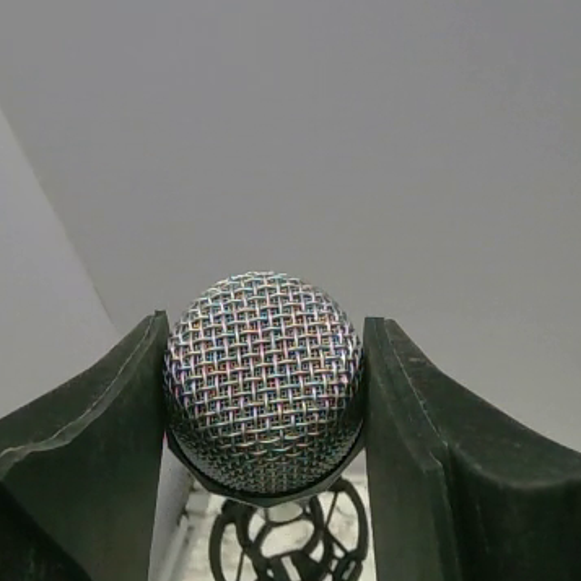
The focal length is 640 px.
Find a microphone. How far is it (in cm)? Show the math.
Pixel: (264, 365)
Opposite edges: (254, 272), (273, 505)
Apparent size = √((273 − 254)² + (505 − 272)²) = 234 px
True size ≈ 4.9 cm
Depth = focal length × true size / apparent size = 640 × 4.9 / 234 = 13.4 cm
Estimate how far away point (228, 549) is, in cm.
38.0
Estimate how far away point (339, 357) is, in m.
0.129
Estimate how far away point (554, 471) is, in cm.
6.5
